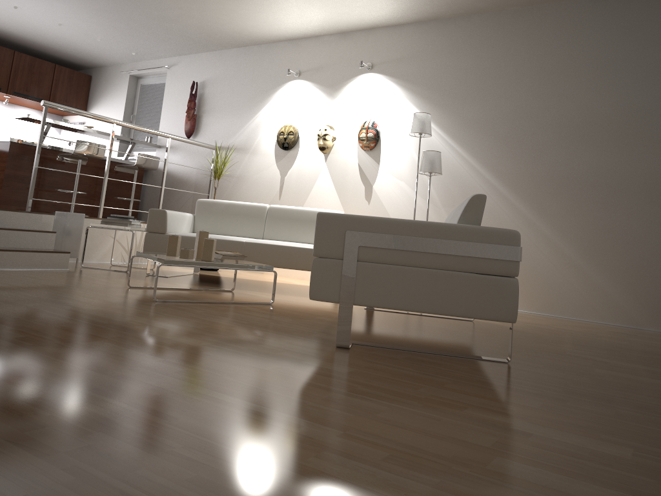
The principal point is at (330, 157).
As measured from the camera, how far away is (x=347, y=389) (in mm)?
1776

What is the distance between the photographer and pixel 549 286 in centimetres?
481

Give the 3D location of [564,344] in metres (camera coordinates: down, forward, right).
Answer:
(1.05, 3.19, 1.32)

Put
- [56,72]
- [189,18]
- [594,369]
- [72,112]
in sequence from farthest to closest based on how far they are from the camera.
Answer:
[56,72] > [189,18] > [72,112] > [594,369]

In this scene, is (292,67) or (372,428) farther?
(292,67)

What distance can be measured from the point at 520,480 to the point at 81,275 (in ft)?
13.1

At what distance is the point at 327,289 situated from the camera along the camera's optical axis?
2486 mm

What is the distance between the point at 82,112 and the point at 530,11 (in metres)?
4.47

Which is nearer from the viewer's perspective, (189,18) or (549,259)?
(549,259)

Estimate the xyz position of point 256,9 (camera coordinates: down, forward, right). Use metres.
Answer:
(-1.58, 6.02, -0.79)

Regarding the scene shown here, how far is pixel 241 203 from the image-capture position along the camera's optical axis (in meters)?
5.50

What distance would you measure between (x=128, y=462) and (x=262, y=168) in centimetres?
572

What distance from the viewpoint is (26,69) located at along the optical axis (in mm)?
8155

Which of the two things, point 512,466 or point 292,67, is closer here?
point 512,466

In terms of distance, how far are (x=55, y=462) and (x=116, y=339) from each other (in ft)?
3.87

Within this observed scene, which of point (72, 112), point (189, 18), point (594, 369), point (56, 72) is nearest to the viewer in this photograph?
point (594, 369)

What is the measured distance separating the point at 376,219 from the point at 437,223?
10.5 inches

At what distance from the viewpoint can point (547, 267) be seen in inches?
191

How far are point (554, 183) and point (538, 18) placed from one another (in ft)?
5.11

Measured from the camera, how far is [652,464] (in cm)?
135

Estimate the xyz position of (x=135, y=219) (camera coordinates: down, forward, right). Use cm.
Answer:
(58, 534, -185)

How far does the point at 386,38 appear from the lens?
6129 millimetres

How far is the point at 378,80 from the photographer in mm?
6094
